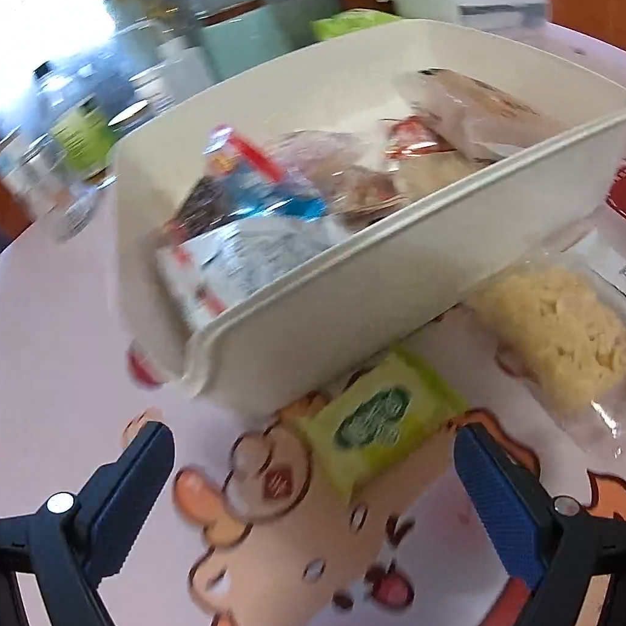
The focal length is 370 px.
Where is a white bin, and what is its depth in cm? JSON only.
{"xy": [373, 287], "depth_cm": 14.2}
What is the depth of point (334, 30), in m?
0.394
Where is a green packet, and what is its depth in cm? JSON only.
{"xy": [401, 402], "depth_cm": 15.8}
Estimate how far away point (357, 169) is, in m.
0.231
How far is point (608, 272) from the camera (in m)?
0.154
